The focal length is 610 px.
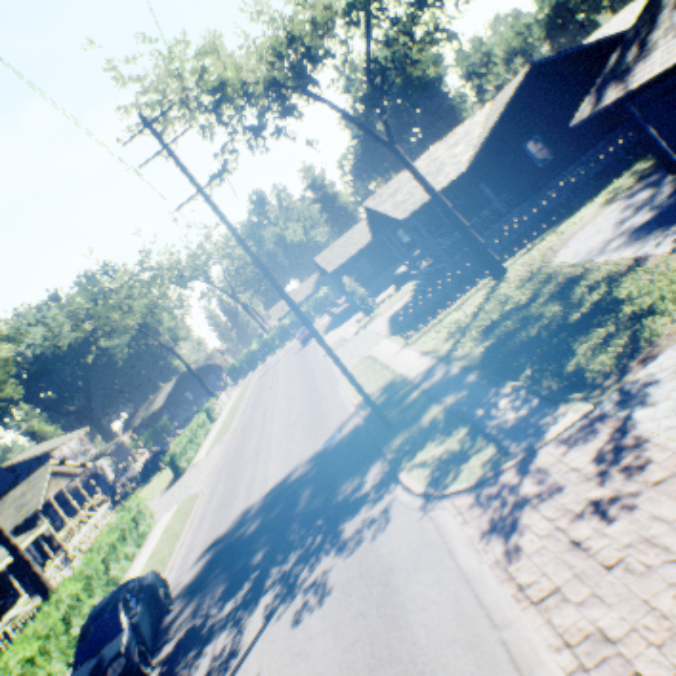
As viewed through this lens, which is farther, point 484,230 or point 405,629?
point 484,230

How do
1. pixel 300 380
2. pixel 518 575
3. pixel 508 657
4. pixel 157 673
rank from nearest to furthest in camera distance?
1. pixel 508 657
2. pixel 518 575
3. pixel 157 673
4. pixel 300 380

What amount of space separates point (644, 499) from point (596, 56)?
3192 cm

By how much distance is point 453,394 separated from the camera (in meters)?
17.4

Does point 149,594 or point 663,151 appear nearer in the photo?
point 149,594

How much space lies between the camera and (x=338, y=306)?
7862 cm

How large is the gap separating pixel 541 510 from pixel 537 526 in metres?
0.33

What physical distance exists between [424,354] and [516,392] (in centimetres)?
938

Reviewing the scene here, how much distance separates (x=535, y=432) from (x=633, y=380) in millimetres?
1910

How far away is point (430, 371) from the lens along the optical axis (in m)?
21.1

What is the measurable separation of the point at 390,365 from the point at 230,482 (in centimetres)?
947

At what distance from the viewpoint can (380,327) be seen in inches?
1526

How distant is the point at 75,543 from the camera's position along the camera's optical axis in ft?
145

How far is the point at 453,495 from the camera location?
12.4 m

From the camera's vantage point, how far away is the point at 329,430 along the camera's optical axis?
955 inches

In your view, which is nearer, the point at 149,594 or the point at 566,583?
the point at 566,583

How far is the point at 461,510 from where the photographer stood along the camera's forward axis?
11.7m

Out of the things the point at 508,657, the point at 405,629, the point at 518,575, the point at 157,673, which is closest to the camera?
the point at 508,657

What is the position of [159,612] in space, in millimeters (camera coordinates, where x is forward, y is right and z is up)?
(17226, -4994, -7415)

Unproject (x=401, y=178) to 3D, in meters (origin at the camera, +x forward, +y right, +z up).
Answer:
(37.14, 3.76, 9.90)

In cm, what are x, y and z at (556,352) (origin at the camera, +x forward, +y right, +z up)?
(1518, 504, -23)

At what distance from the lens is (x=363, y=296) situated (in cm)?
4593

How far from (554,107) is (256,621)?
30290 mm
